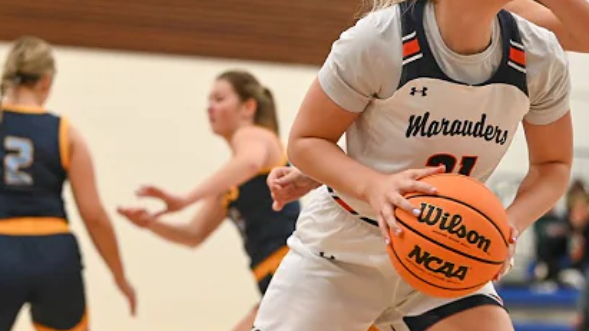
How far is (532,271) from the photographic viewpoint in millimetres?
13527

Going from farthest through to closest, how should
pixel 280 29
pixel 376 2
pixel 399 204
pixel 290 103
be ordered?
pixel 290 103 > pixel 280 29 > pixel 376 2 > pixel 399 204

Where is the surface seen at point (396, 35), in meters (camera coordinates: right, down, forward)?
(0.24, -0.31, 2.86)

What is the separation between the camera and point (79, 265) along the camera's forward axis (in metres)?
4.49

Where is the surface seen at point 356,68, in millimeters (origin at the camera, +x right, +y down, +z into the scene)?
(143, -226, 2831)

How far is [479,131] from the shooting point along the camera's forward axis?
290 cm

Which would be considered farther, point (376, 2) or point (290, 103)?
point (290, 103)

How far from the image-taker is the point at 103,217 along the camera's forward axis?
15.0 feet

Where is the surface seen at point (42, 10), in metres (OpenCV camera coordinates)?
(-1.09, -0.67, 5.35)

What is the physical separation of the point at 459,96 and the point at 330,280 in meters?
0.55

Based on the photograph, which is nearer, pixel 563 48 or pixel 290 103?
pixel 563 48

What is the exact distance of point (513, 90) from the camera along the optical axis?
2881mm

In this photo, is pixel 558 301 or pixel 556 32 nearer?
pixel 556 32

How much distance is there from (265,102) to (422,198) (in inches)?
83.9

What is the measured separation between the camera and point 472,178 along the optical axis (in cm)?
287

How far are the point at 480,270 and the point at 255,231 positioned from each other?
1973 millimetres

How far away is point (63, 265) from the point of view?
14.5 ft

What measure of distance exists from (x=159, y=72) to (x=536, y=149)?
7609mm

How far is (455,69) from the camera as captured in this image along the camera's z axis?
286cm

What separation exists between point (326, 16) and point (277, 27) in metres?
0.23

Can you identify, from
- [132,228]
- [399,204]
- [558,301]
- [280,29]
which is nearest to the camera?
[399,204]

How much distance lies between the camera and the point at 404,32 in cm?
286

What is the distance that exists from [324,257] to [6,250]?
173 cm
